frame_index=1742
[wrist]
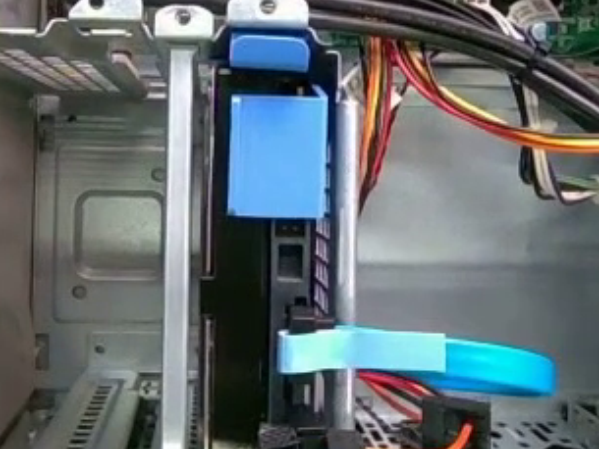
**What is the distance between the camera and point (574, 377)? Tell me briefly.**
I'd say 0.342 metres.

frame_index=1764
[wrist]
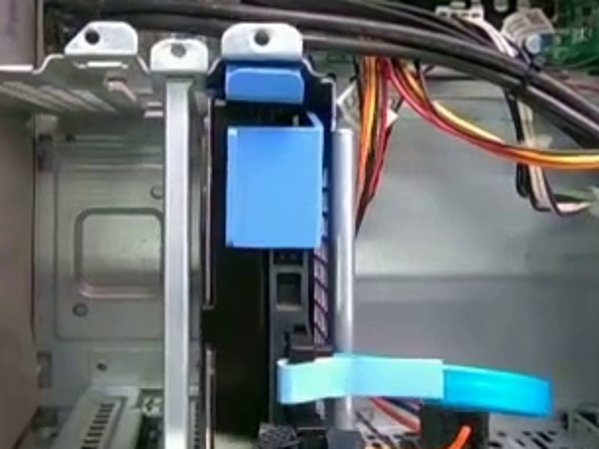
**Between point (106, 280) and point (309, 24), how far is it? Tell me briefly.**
About 0.143 metres apart.

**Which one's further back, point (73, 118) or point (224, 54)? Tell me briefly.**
Point (73, 118) is the farther one.

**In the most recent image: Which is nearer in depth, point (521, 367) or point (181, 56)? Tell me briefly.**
It looks like point (181, 56) is nearer.

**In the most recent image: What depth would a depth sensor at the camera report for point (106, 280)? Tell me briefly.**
Roughly 0.316 metres.

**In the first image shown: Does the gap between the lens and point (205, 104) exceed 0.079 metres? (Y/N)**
Y

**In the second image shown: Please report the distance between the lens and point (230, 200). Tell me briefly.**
Roughly 0.165 metres from the viewpoint.

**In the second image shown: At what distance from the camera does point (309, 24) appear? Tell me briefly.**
Roughly 0.234 metres.

